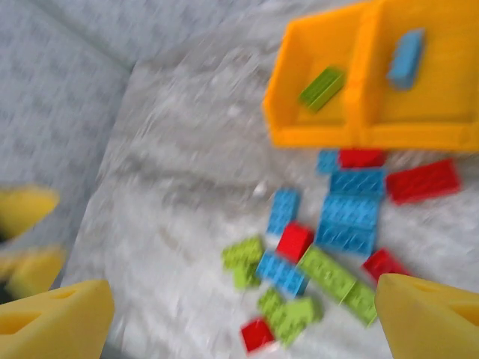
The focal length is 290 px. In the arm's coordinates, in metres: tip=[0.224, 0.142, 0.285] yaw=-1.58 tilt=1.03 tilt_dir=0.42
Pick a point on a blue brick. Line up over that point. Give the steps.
Blue brick: pixel (404, 57)
Where the gripper would land: (398, 309)
Error right in the image ≈ 0.076 m
Error up in the image ≈ 0.274 m
Image right, in the arm's axes = (cos(yaw), sin(yaw)) = (cos(-1.58), sin(-1.58)) = (-0.009, -1.000)
Image up, in the arm's axes = (-sin(yaw), cos(yaw)) = (1.000, -0.009)
Move = error right * image right + error up * image up = 0.076 * (-0.009, -1.000) + 0.274 * (1.000, -0.009) = (0.273, -0.078) m
Target = tip + move = (0.224, 0.142) + (0.273, -0.078) = (0.497, 0.064) m
Distance to move = sqrt(0.273^2 + (-0.078)^2) = 0.284 m
Lined up before moving (within 0.02 m)? 0.284 >= 0.02, so no
